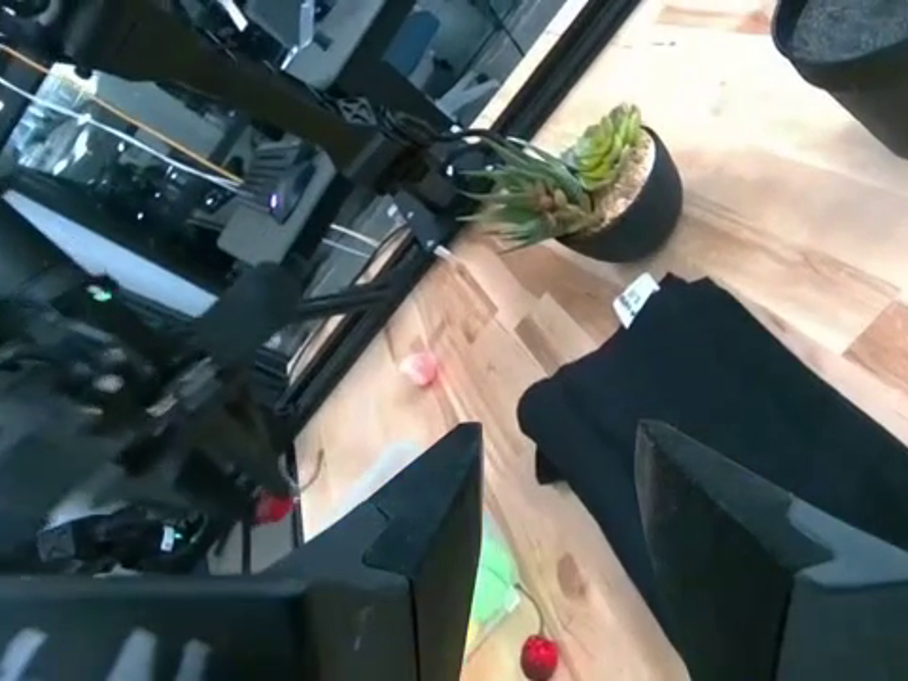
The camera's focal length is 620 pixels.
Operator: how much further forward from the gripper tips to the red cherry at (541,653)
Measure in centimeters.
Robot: About 16.5 cm
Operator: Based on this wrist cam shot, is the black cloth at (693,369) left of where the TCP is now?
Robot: No
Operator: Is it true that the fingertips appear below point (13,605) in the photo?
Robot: No
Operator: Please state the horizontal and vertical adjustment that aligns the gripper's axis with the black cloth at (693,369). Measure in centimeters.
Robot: Right 9.9 cm and down 8.9 cm
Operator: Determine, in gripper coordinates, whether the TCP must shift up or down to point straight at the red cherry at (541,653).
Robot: Down
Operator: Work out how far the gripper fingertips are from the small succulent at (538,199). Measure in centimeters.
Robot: About 33.4 cm
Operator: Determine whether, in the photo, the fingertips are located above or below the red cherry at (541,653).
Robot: Above
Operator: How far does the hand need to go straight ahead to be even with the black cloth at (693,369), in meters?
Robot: About 0.242 m
